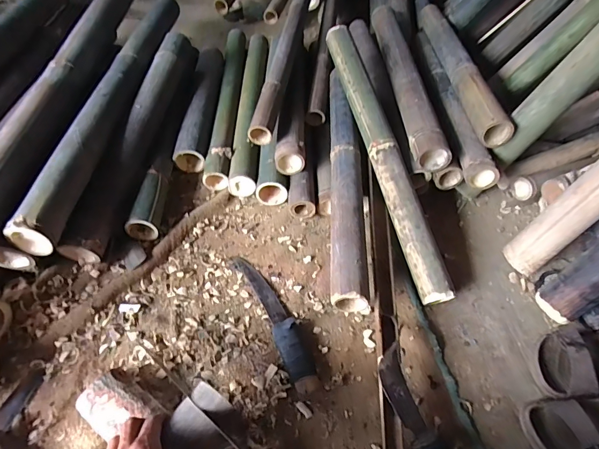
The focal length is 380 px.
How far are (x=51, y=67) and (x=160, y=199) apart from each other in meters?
0.359

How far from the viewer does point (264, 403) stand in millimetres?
589

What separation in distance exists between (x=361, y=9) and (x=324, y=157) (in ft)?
2.715

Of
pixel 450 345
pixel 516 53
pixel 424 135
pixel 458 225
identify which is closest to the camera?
pixel 450 345

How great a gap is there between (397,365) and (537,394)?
0.249 m

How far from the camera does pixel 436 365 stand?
631 millimetres

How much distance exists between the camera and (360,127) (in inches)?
32.12

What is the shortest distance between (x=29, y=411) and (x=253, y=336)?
340 millimetres

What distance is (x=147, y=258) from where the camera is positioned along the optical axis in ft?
2.323

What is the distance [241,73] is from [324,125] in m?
0.332

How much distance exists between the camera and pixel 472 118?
792 millimetres

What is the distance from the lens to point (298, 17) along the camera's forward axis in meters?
1.009

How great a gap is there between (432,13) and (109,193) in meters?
1.004

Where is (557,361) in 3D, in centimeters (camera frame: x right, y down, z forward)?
(42.6, 22.6, 62.8)

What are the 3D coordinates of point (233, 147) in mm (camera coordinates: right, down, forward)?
(-153, -177, 874)

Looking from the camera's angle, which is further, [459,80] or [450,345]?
[459,80]

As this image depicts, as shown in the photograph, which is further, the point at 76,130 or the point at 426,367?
the point at 76,130

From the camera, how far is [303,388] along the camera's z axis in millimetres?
578

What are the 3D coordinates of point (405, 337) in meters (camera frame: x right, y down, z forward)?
(0.184, 0.197, 0.660)

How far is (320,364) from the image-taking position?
630mm

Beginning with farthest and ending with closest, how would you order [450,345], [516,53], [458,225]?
[516,53], [458,225], [450,345]

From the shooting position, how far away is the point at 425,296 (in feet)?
2.201
